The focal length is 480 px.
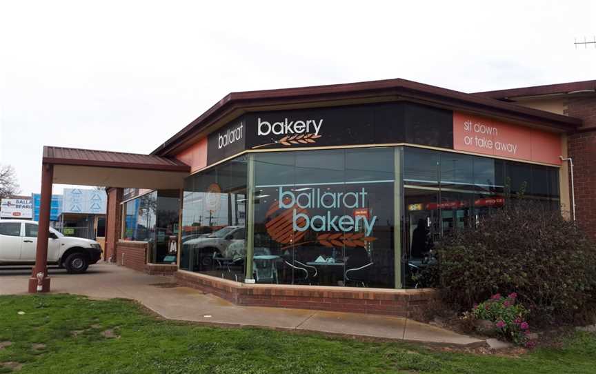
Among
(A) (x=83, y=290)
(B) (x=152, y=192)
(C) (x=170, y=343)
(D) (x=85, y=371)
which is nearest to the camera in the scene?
(D) (x=85, y=371)

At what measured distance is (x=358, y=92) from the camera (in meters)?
9.40

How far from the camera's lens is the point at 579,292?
843 centimetres

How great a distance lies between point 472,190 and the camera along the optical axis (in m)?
10.3

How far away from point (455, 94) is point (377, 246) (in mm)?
3464

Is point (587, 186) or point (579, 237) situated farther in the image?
point (587, 186)

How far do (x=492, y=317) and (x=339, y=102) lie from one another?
489cm

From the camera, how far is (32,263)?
1623 cm

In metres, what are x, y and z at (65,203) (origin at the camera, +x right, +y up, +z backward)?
(-17.38, -1.21, -35.91)

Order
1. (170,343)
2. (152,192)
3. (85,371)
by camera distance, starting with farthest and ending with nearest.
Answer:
(152,192), (170,343), (85,371)

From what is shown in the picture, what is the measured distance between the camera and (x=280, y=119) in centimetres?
1021

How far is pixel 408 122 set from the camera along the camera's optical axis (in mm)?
9531

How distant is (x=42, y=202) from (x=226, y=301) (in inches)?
199

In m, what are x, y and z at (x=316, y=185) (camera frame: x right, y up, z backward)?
(0.39, 0.02, -9.84)

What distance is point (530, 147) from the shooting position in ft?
37.9

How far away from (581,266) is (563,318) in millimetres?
995

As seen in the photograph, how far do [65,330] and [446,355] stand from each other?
5.67 m

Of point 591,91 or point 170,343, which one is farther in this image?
point 591,91

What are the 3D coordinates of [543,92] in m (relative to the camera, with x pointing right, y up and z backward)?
(6.08, 2.33, -11.90)

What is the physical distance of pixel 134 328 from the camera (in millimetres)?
7602

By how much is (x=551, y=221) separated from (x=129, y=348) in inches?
299

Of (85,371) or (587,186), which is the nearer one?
(85,371)

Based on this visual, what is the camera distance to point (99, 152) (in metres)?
13.0
